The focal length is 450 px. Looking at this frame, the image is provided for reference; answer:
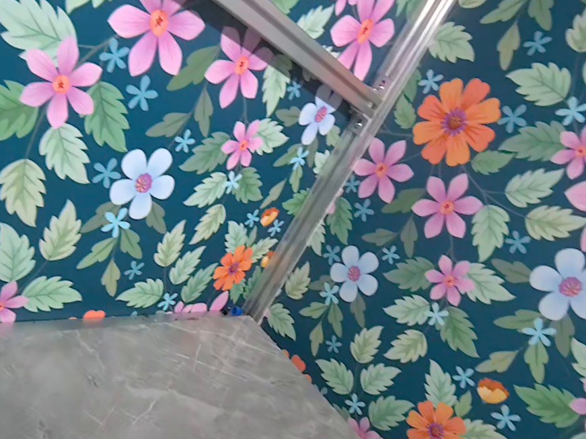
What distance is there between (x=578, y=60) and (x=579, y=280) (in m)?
0.269

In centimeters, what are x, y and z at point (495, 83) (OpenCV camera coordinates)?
(28.3, -17.3, 71.5)

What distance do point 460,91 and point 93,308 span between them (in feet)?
2.003

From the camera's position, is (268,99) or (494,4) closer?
(268,99)

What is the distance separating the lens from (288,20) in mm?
548

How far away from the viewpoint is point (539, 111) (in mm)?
679

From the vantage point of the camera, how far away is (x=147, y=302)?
0.646 m

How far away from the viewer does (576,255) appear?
0.630m

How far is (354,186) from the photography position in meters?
0.810

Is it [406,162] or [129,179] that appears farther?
[406,162]

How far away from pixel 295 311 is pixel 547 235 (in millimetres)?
411

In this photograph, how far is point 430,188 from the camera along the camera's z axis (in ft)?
2.431

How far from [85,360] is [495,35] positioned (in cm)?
69.7

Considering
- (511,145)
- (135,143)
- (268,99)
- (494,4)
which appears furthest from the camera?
(494,4)

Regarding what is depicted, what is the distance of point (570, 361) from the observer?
615 millimetres

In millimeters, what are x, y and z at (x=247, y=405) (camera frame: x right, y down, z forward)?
(-63, 238, 582)

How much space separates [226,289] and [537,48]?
0.562 meters

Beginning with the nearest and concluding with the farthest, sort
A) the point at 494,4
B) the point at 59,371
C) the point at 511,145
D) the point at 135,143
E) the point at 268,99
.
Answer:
the point at 59,371
the point at 135,143
the point at 268,99
the point at 511,145
the point at 494,4

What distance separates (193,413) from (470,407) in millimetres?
416

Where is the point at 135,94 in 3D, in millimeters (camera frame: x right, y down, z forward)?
(-169, -120, 486)

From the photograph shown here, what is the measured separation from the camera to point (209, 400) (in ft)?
1.785

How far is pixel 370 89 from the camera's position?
746 millimetres

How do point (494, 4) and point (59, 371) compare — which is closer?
point (59, 371)
